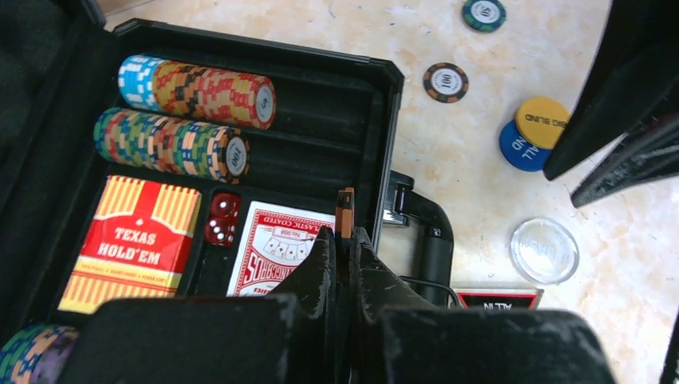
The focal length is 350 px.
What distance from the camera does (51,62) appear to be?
236 millimetres

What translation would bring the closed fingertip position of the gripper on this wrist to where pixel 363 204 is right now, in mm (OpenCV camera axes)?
(12, -11, 79)

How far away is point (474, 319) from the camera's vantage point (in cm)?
3.6

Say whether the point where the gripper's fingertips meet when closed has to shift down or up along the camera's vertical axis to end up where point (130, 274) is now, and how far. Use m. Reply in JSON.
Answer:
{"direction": "down", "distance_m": 0.034}

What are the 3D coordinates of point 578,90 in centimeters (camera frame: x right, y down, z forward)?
(21.0, -9.1, 30.8)

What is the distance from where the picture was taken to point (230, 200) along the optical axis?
24.2 cm

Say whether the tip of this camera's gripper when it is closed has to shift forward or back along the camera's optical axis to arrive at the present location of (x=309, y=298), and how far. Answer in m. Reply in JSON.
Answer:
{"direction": "back", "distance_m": 0.071}

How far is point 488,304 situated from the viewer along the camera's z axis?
24.7 cm

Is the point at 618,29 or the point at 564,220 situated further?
the point at 564,220

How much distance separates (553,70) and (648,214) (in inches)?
5.74

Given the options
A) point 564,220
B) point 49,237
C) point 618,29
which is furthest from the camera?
point 564,220

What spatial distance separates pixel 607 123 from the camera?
0.186 meters

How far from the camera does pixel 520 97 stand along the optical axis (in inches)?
11.97

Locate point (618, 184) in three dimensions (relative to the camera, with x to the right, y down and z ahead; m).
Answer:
(0.143, -0.004, 0.179)

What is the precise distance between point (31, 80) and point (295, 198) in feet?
0.626

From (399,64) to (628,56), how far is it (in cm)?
17.9

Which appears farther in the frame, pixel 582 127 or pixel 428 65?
pixel 428 65

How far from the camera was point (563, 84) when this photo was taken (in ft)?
1.016

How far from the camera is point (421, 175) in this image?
0.279 m

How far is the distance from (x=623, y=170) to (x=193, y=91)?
265 millimetres

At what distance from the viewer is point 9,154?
0.219m

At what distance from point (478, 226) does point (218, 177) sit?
19.7cm

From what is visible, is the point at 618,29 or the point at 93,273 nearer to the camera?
the point at 618,29

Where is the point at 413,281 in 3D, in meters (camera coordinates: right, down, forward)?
(0.018, 0.023, 0.089)

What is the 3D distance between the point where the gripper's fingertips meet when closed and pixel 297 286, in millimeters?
65

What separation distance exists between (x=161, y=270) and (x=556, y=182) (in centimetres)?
30.5

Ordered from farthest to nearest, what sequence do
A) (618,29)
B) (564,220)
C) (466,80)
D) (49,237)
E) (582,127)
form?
(466,80) → (564,220) → (49,237) → (582,127) → (618,29)
